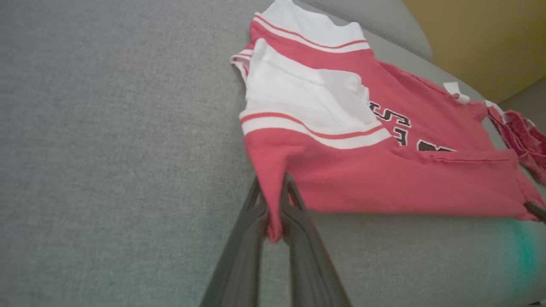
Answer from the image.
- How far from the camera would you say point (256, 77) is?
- 17.6 cm.
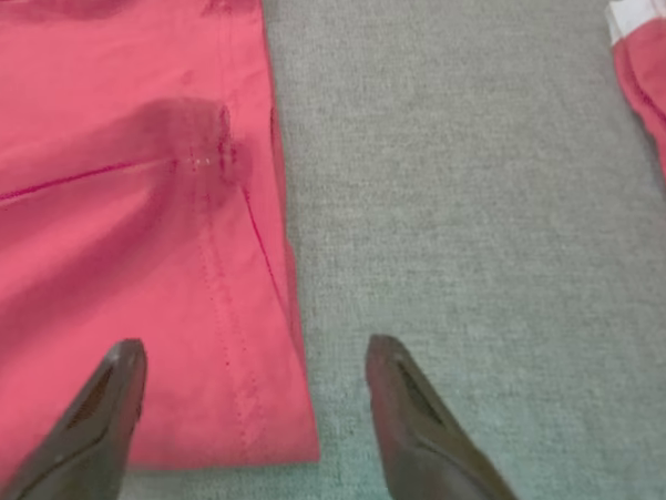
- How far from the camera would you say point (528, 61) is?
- 21.5 cm.
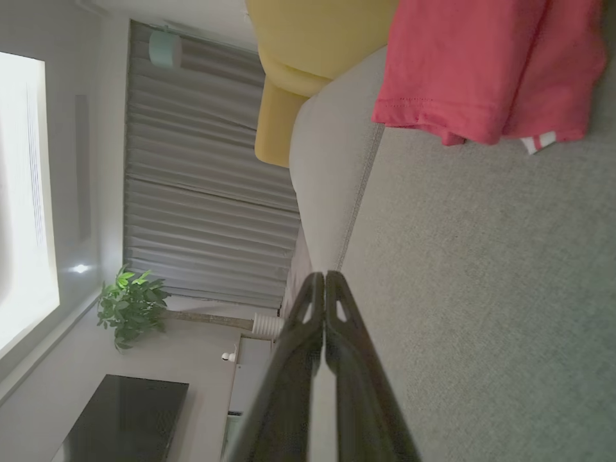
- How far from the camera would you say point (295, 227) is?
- 397.6 cm.
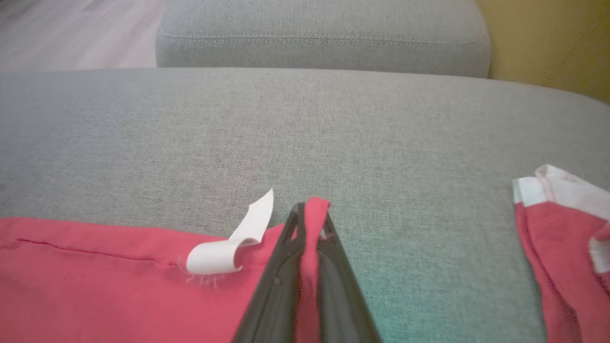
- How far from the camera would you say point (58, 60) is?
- 91.9 cm.
